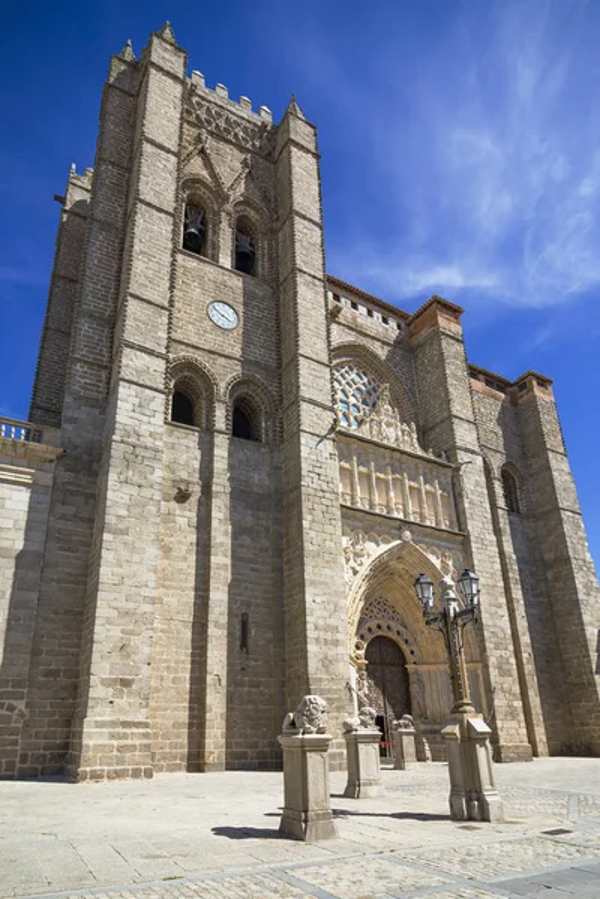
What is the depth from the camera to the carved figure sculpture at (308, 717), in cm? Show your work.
Edge pixels: (310, 694), (310, 734)
True span across the line of sight ≈ 34.9 cm
Span in the image = 734 - 694 = 40 px
Focal length ≈ 610 px
Distance from the camera = focal length × true span / span in the image = 610 × 34.9 / 40 = 532.2 cm
